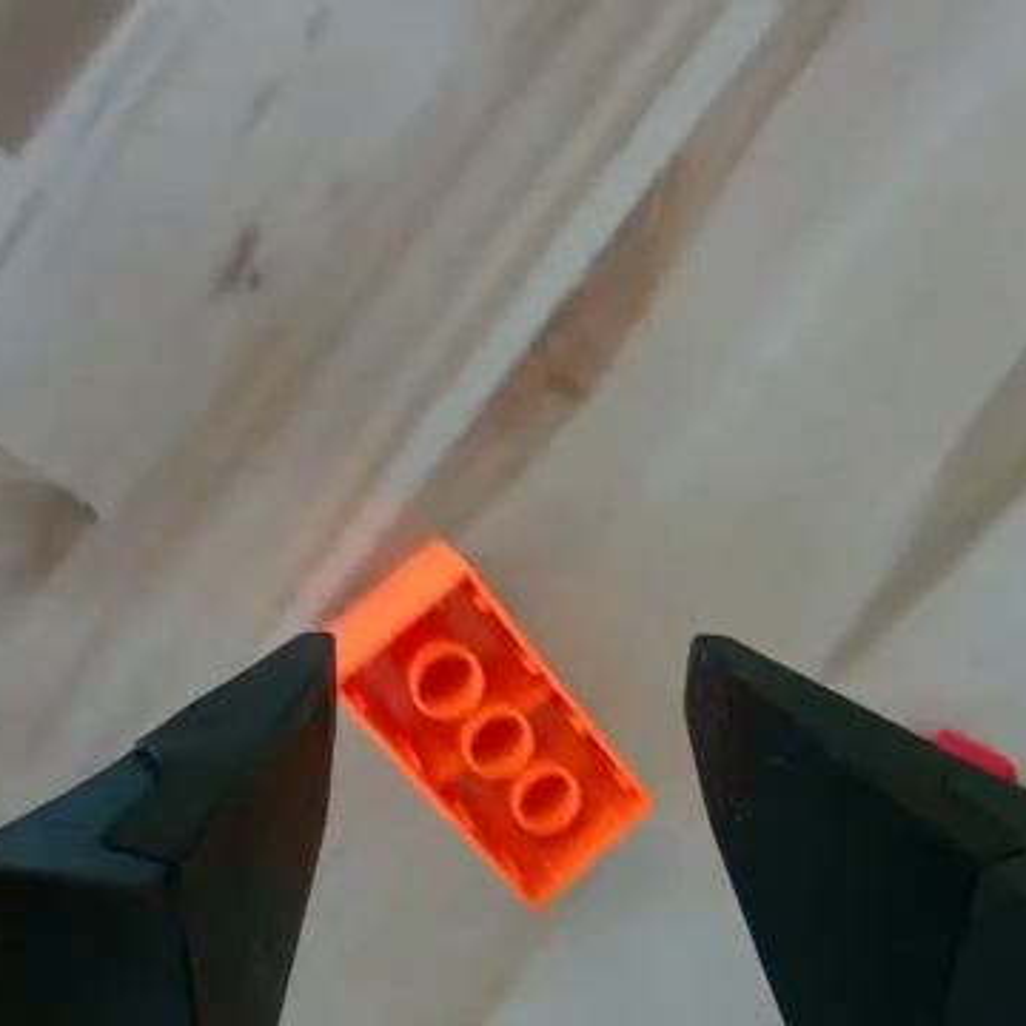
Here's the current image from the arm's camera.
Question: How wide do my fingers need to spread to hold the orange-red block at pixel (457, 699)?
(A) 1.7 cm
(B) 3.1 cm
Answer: B

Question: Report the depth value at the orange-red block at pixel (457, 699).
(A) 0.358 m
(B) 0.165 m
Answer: B

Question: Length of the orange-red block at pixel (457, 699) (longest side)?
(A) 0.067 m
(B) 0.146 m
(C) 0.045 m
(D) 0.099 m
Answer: A

